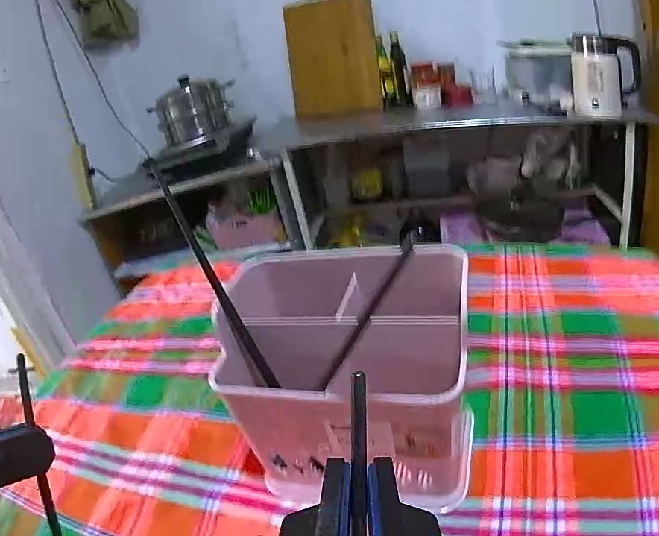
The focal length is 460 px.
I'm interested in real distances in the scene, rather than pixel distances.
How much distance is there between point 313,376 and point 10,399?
2.196 metres

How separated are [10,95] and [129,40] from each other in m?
0.613

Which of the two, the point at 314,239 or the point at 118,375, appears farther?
the point at 314,239

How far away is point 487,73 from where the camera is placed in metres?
1.479

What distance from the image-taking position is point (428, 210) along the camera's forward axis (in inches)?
64.66

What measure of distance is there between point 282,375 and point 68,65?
159.1cm

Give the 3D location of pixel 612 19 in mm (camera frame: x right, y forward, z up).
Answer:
(989, 1269, 980)

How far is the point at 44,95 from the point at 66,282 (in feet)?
2.104

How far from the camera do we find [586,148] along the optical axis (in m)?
1.442

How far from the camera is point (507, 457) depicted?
282 millimetres

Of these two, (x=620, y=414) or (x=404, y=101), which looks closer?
(x=620, y=414)

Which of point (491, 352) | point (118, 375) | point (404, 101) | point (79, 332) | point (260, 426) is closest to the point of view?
point (260, 426)

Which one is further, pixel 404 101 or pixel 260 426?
pixel 404 101

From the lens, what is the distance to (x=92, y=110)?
4.799ft

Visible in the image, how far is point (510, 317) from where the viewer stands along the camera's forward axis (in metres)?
0.409

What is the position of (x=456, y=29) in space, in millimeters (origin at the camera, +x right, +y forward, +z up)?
(423, 1422, 861)

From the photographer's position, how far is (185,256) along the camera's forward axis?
1505mm

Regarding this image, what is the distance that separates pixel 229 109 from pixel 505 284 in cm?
131.7

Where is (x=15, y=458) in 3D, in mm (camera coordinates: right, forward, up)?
(-124, 136, -66)

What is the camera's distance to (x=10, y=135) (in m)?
1.121

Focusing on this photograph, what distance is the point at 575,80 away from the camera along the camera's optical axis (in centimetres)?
109.7

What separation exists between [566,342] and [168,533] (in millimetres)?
361

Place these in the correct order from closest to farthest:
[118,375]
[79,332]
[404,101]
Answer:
1. [118,375]
2. [79,332]
3. [404,101]
